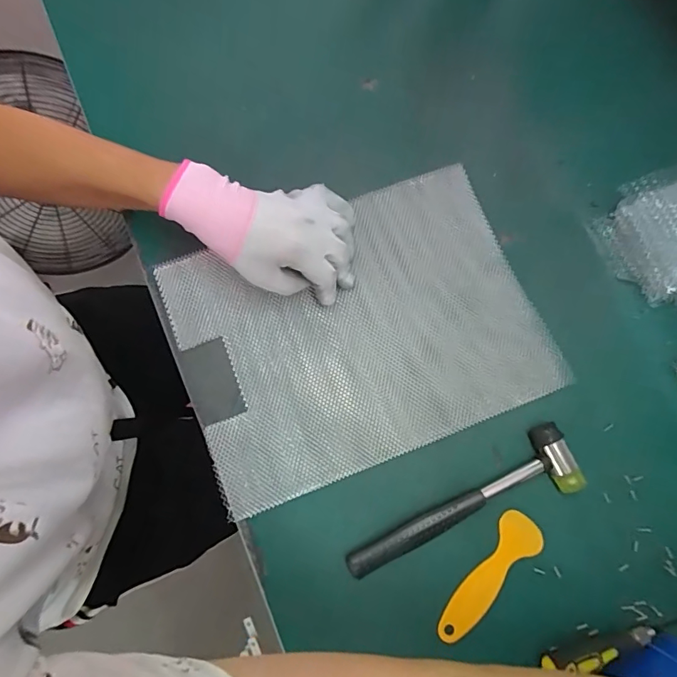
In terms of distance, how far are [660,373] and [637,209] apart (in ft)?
0.53

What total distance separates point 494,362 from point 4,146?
44.2 cm

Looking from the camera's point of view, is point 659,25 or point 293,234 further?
point 659,25

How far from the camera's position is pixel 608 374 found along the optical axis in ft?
1.42

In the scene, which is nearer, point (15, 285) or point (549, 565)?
point (15, 285)

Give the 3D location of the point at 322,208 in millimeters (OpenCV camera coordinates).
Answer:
(-14, -112, 380)

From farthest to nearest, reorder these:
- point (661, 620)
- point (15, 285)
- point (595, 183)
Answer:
1. point (595, 183)
2. point (661, 620)
3. point (15, 285)

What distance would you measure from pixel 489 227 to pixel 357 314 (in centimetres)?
16.6

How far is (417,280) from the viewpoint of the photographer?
431mm

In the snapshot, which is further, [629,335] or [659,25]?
[659,25]

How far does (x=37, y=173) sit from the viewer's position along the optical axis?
349mm

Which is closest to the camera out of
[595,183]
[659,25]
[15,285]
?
[15,285]

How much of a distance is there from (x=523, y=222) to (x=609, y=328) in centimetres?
13.7

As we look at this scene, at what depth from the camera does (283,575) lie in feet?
1.24

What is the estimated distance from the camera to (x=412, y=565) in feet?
1.26

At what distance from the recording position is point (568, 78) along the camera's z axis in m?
0.51

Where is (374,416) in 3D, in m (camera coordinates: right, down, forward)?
(0.033, 0.072, 0.409)

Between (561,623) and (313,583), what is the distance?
0.22m

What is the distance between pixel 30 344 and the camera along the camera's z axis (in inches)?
10.85

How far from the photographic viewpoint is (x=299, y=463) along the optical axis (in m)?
0.40

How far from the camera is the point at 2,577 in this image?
0.20 meters

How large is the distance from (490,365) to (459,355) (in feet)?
0.10

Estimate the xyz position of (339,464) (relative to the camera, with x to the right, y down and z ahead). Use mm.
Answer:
(1, 114, 399)
